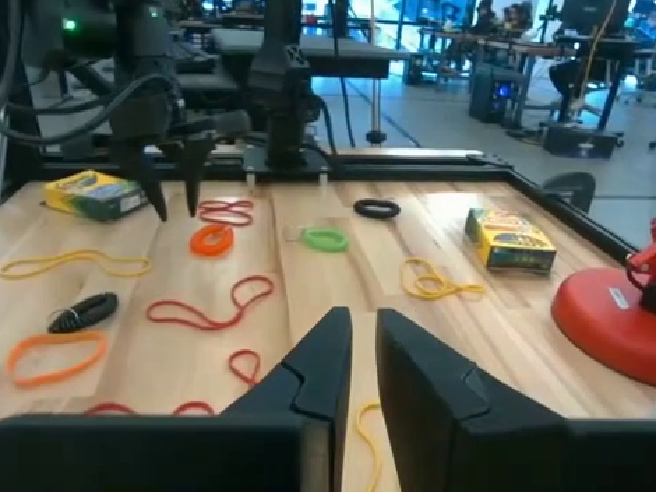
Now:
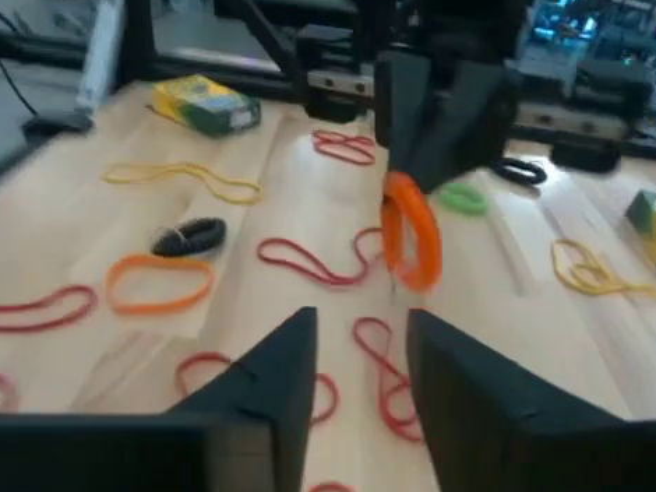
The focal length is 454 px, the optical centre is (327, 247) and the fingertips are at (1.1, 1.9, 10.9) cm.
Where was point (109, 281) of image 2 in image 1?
[10, 363]
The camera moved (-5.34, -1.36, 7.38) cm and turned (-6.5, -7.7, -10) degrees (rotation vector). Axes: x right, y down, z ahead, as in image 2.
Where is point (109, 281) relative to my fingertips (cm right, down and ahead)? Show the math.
Same point in image 1: (10, 363)
Lens distortion: small
With the camera's turn undone = (10, 363) rotated by (6.5, 7.7, 10) degrees = (88, 257)
Shift in y = 257 − 281 = -24 px
Pixels from centre = 257 − 247 = 10 px
Depth = (focal length × move down − pixels from centre × move ahead) ÷ shift = (454 × (-1.36) − 10 × 7.38) ÷ (-24) = (-617.44 − 73.8) ÷ (-24) = -691.24 ÷ (-24) = 28.8 cm
Right of the camera = (x − centre x) × depth ÷ focal length = (109 − 327) × 28.8 ÷ 454 = -13.8 cm
Down from the camera = (y − centre y) × depth ÷ focal length = (281 − 247) × 28.8 ÷ 454 = 2.2 cm
From the fingertips = (right, down, depth) − fingertips = (-13.8, 2.2, 28.8) − (1.1, 1.9, 10.9) = (-14.9, 0.3, 17.9) cm
Between the fingers? no
